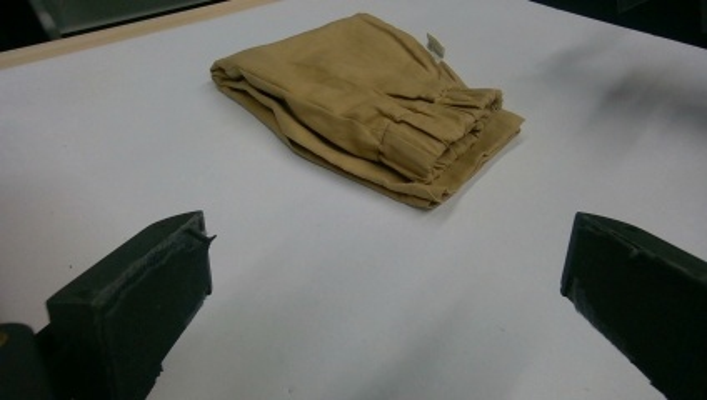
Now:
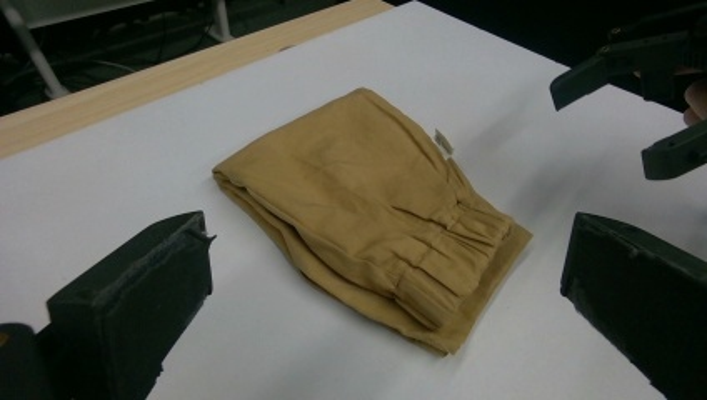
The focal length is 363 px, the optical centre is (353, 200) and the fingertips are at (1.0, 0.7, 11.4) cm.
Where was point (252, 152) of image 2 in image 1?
[249, 51]
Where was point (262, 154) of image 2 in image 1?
[258, 53]
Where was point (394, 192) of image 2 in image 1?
[384, 82]
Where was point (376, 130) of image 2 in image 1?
[370, 43]
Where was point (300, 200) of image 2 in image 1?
[291, 80]
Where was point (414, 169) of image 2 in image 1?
[405, 70]
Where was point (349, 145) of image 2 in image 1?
[343, 55]
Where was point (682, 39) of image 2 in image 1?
out of view
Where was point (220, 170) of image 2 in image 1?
[218, 65]
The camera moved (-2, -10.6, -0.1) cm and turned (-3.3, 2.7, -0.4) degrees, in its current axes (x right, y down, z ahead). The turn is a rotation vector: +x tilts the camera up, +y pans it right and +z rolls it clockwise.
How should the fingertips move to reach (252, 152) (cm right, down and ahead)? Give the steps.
Same point in image 1: (249, 51)
Lens distortion: small
Corrected for the turn = (249, 51) rotated by (3.3, -2.7, 0.4) degrees = (228, 23)
Disparity in y = 23 - 152 = -129 px
Pixels from centre = 23 - 200 = -177 px
Depth = (focal length × move down - pixels from centre × move ahead) / disparity = (363 × (-10.6) - (-177) × (-0.1)) / (-129) = (-3847.8 - 17.7) / (-129) = -3865.5 / (-129) = 30.0 cm
Right of the camera = (x - centre x) × depth / focal length = (252 - 353) × 30.0 / 363 = -8.3 cm
Down from the camera = (y - centre y) × depth / focal length = (152 - 200) × 30.0 / 363 = -4.0 cm
Offset = (right, down, depth) - fingertips = (-8.3, -4.0, 30.0) - (1.0, 0.7, 11.4) = (-9.3, -4.7, 18.6) cm
Between the fingers? no
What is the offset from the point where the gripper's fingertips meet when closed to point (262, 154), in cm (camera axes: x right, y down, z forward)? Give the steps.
Same point in image 1: (258, 53)
Lens distortion: small
Corrected for the turn = (258, 53) rotated by (3.3, -2.7, 0.4) degrees = (238, 25)
Disparity in y = 25 - 154 = -129 px
Pixels from centre = 25 - 200 = -175 px
Depth = (focal length × move down - pixels from centre × move ahead) / disparity = (363 × (-10.6) - (-175) × (-0.1)) / (-129) = (-3847.8 - 17.5) / (-129) = -3865.3 / (-129) = 30.0 cm
Right of the camera = (x - centre x) × depth / focal length = (262 - 353) × 30.0 / 363 = -7.5 cm
Down from the camera = (y - centre y) × depth / focal length = (154 - 200) × 30.0 / 363 = -3.8 cm
Offset = (right, down, depth) - fingertips = (-7.5, -3.8, 30.0) - (1.0, 0.7, 11.4) = (-8.5, -4.5, 18.6) cm
Between the fingers? no
